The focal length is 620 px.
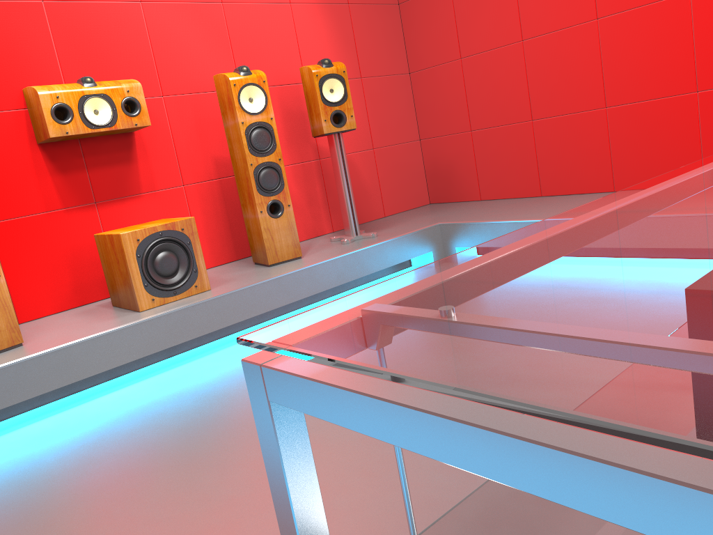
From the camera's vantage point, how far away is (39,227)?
3.03 metres

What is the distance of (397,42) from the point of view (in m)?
4.57

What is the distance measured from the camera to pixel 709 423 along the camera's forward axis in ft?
0.65

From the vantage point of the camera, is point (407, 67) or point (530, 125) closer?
point (530, 125)

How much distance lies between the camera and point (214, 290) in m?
2.94

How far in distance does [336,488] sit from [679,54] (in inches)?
118

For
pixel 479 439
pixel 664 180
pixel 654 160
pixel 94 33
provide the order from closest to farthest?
pixel 479 439 → pixel 664 180 → pixel 94 33 → pixel 654 160

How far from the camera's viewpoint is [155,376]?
103 inches

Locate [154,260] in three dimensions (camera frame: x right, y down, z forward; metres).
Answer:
(-0.91, -0.03, 2.80)

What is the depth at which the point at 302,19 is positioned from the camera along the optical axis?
13.2ft

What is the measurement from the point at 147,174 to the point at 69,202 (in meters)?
0.44

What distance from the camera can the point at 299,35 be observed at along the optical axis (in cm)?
400

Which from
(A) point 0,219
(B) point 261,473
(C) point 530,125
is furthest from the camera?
(C) point 530,125

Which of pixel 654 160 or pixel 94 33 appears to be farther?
pixel 654 160

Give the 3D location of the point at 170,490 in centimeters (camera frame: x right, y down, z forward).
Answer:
(-49, 59, 164)

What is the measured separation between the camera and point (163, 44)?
341 centimetres

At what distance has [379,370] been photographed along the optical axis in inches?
11.8

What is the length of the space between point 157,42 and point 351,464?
2.72 m

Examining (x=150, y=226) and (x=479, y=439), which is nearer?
(x=479, y=439)

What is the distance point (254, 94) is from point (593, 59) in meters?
1.98

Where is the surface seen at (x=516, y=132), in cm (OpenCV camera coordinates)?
(107, -90, 411)

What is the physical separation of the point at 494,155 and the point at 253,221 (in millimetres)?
1868

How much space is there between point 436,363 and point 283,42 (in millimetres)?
3948
